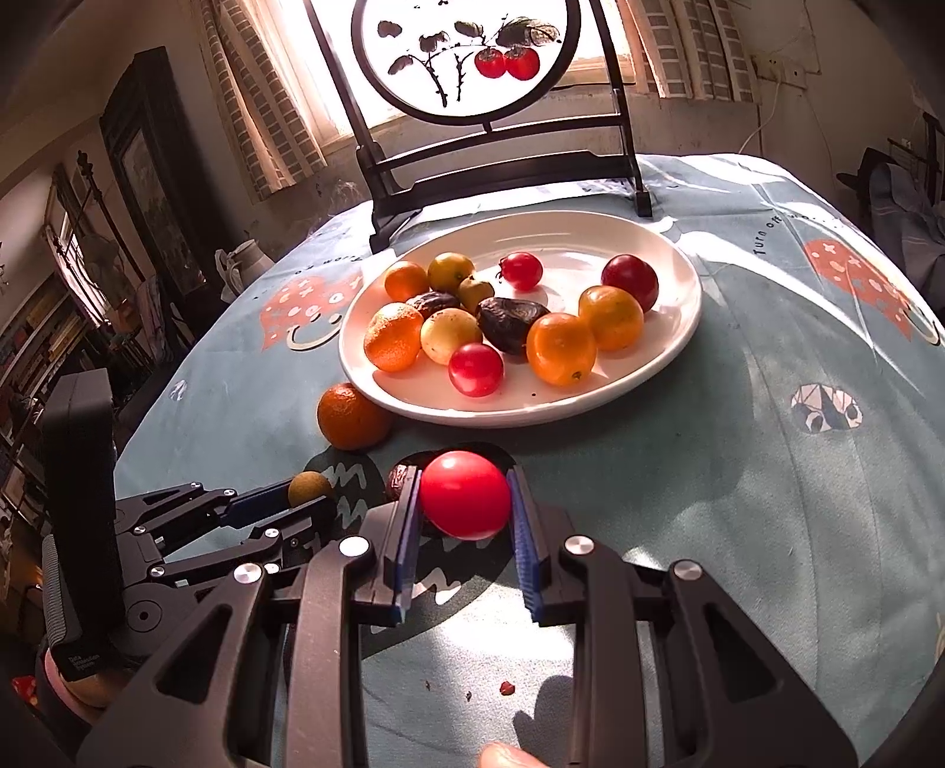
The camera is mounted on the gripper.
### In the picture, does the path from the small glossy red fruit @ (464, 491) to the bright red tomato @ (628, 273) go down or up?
Up.

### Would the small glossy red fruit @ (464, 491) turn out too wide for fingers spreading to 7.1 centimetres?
No.

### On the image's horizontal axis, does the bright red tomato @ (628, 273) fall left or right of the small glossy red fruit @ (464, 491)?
Right.

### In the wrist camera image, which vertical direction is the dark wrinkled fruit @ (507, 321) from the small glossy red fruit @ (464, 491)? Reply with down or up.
Up.

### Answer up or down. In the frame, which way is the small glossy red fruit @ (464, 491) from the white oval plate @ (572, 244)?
Down.

